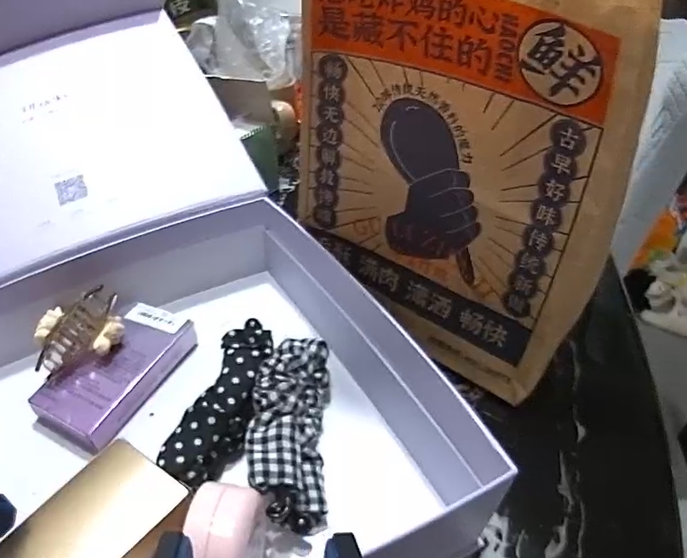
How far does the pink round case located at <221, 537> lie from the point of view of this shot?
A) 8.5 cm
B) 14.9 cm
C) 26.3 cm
B)
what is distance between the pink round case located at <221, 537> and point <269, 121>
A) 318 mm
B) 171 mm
A)
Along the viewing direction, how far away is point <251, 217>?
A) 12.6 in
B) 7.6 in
A)
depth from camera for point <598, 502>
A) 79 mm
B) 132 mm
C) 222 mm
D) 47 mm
C)
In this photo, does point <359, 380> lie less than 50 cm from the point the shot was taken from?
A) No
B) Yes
B)
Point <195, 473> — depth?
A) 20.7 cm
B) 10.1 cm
A)
